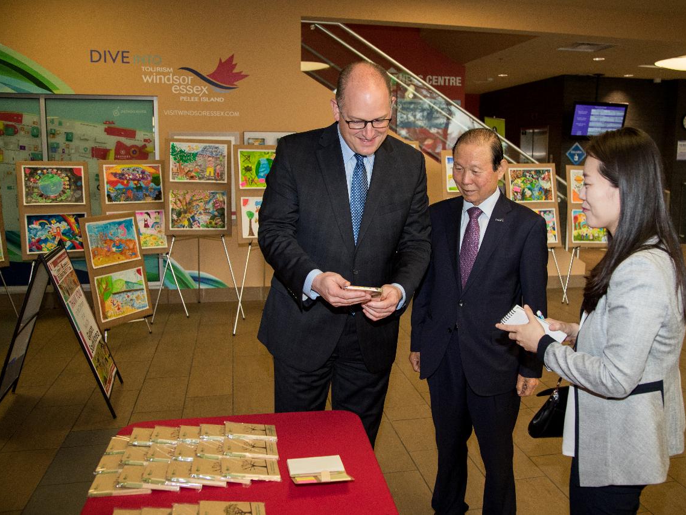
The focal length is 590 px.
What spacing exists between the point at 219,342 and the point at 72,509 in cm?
274

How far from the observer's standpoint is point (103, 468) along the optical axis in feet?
5.19

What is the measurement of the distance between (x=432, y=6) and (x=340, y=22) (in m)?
1.18

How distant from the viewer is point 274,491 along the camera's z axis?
151 cm

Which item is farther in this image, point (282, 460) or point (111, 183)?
point (111, 183)

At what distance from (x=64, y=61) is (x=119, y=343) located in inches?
128

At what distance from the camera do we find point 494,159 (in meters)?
2.45

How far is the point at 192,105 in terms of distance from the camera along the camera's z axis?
22.5 feet

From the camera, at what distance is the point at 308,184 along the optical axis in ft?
7.31

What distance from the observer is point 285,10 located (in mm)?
6906

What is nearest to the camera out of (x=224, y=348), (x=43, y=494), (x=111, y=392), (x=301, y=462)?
(x=301, y=462)

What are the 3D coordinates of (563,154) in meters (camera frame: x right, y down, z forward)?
(4.89, -2.28, 12.93)

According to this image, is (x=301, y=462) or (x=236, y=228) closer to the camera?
(x=301, y=462)

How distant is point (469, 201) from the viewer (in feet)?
8.31

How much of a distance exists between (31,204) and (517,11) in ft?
20.8

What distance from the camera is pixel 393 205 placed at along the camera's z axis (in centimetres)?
229

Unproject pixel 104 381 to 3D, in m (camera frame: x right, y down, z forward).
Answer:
(-1.61, 0.83, 3.99)

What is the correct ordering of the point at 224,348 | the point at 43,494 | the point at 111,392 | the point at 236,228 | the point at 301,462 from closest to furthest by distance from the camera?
the point at 301,462 → the point at 43,494 → the point at 111,392 → the point at 224,348 → the point at 236,228

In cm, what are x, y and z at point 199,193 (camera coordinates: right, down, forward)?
(-155, -69, 639)

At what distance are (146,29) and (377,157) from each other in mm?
5446

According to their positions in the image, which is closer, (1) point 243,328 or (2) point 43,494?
(2) point 43,494

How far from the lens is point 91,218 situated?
204 inches

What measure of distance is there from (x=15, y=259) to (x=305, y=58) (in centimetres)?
463
